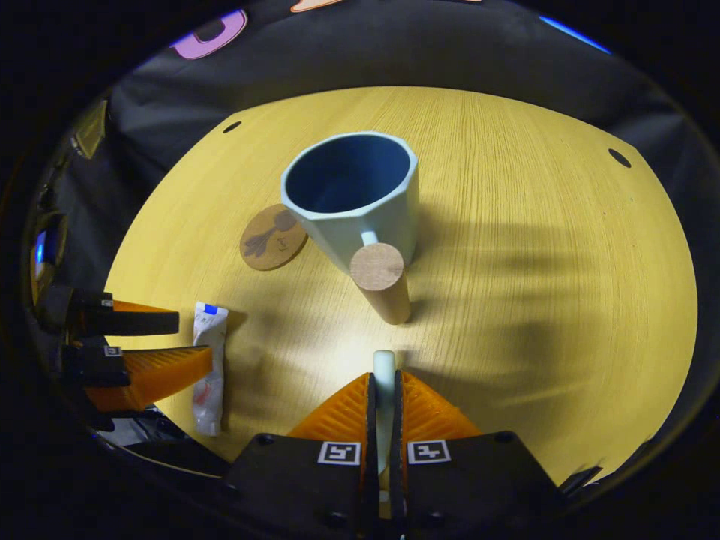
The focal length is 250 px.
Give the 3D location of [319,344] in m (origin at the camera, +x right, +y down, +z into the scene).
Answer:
(-0.030, 0.060, 0.165)

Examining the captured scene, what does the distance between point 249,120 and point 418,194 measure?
1.755ft

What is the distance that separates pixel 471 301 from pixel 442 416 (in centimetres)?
9.3

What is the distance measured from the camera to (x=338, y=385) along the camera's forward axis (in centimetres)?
15.0

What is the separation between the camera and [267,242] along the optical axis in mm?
215

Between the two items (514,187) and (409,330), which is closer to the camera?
(409,330)

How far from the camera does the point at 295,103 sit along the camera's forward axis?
15.29 inches

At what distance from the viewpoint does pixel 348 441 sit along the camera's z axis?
0.07 metres

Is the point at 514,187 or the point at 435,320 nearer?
the point at 435,320

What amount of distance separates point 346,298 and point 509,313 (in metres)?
0.12

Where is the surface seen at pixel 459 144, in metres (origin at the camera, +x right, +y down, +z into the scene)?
(0.105, -0.160, 0.217)

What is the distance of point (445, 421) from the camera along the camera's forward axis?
0.08 m

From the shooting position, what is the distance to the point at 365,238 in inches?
4.04

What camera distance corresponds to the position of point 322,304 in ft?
0.58

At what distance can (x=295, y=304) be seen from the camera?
18.3cm

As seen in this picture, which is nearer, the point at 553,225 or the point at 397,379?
the point at 397,379

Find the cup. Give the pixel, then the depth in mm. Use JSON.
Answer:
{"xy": [352, 196], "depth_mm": 163}

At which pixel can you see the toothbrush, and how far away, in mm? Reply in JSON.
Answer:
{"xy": [383, 367], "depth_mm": 127}
